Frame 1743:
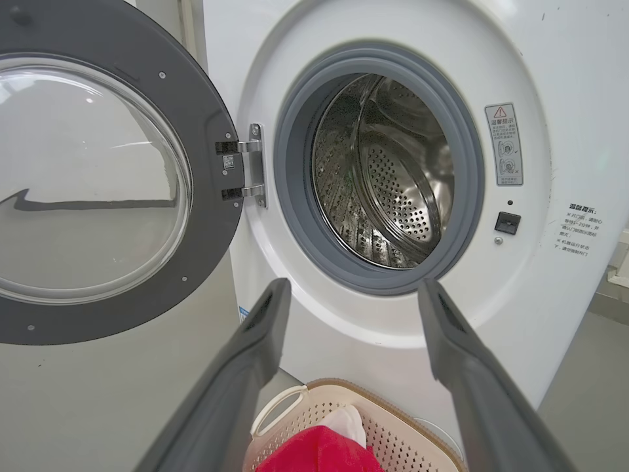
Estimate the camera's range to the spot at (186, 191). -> 48.0 centimeters
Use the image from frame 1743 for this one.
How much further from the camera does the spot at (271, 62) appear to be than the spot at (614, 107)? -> 23.5 centimeters
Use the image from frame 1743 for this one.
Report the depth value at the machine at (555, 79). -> 24.9 centimeters
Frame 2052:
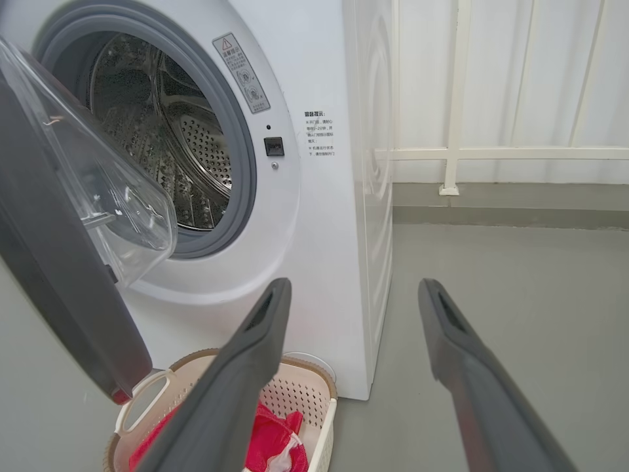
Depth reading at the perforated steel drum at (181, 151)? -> 77.9 centimeters
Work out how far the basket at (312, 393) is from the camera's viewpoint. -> 49.1 centimeters
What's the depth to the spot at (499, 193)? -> 116.9 centimeters
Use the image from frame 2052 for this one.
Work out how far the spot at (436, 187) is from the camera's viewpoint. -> 120.5 centimeters
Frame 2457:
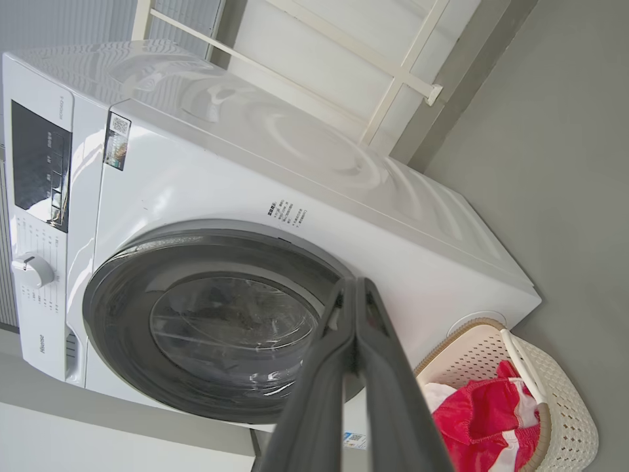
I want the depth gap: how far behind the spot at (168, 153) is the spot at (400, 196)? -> 15.9 centimeters
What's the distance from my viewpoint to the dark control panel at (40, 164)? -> 43.0 centimeters
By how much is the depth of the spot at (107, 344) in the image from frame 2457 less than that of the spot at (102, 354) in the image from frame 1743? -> 24.8 centimeters
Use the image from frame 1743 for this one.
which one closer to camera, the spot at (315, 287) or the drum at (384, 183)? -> the spot at (315, 287)
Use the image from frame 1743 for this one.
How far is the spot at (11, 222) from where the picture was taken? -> 37.6 centimeters
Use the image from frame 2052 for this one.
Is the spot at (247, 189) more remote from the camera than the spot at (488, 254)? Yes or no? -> no
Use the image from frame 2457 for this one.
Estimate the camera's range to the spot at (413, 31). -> 108.7 centimeters
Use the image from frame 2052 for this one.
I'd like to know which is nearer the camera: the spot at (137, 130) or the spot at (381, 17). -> the spot at (381, 17)
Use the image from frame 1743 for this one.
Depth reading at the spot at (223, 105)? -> 48.8 centimeters
